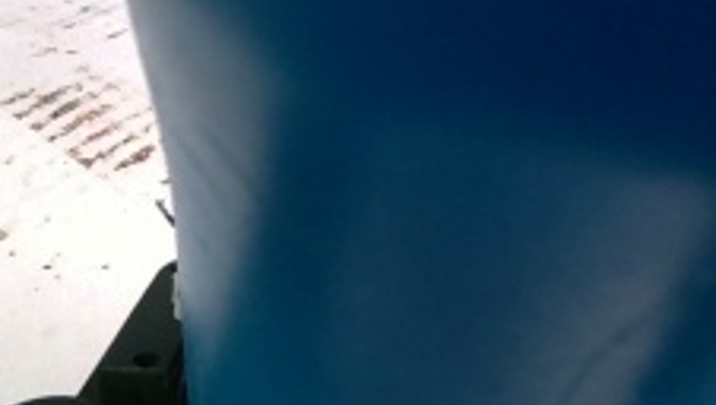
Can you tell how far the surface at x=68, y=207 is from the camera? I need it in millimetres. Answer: 222
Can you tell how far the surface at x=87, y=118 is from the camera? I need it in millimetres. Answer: 261
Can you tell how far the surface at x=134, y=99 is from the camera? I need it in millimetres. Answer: 272
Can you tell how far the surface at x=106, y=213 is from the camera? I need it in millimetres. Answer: 220
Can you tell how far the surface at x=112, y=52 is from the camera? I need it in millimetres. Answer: 300
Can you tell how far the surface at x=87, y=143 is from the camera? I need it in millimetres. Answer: 248
